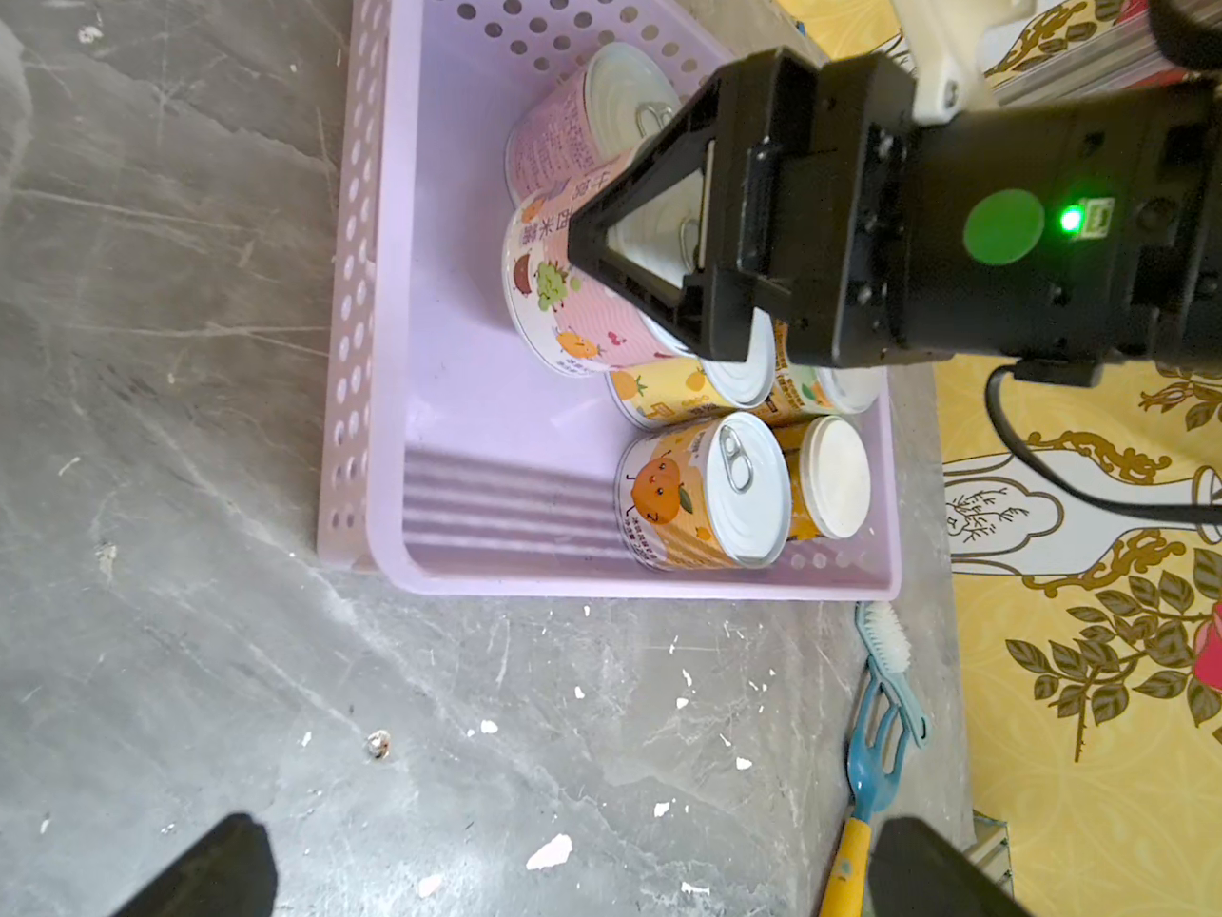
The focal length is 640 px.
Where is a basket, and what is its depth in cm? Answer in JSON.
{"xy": [473, 446], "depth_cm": 29.3}
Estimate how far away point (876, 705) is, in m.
0.516
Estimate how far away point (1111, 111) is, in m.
0.134
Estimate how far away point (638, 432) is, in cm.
37.1
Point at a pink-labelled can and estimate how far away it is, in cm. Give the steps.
Pixel: (611, 106)
Opposite edges: (509, 192), (657, 66)
Size in pixels = √((657 − 509)² + (192 − 66)²) = 194 px
Physical size ≈ 9.1 cm
Distance from the camera = focal length × physical size / size in pixels = 640 × 9.1 / 194 = 30.0 cm
